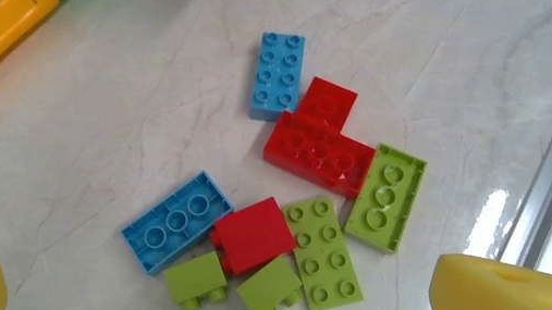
If the image were spun half a turn in its own plane, would the red lego seen at <253, 235> lie to the left or right of the green brick seen at <383, 205>?
Right.

Mirror the photo across its vertical centre line. From the green brick seen at <383, 205>, which way is the red lego seen at <253, 235> now, right or left?
Right.

